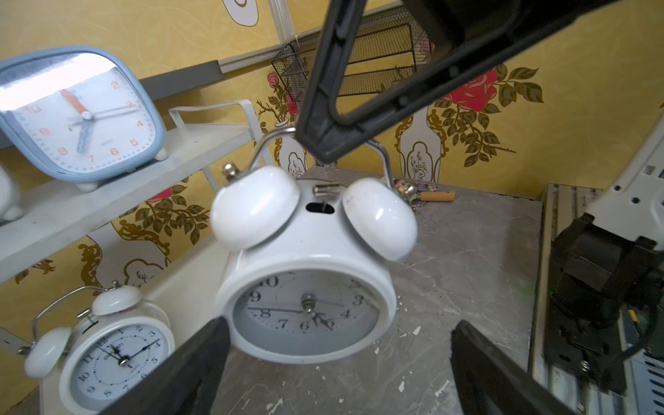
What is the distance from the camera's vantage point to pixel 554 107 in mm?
481

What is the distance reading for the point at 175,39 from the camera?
0.556 metres

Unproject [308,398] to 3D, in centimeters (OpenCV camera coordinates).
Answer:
(-3.7, 26.5, 33.2)

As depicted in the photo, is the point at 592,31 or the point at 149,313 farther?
the point at 592,31

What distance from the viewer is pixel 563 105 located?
47.2 centimetres

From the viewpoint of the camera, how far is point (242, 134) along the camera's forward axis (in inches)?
9.39

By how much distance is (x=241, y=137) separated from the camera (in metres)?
0.238

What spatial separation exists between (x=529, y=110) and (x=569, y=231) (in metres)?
0.342

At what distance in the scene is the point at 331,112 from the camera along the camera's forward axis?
6.6cm

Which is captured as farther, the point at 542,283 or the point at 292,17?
the point at 292,17

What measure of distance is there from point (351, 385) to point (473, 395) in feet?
1.025

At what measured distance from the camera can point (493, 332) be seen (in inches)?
13.48

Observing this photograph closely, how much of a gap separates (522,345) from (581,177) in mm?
414

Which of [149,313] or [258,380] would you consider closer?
[149,313]

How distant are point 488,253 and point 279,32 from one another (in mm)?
831

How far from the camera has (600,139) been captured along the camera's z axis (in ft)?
1.520

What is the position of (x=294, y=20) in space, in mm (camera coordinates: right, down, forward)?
(-127, -537, 737)
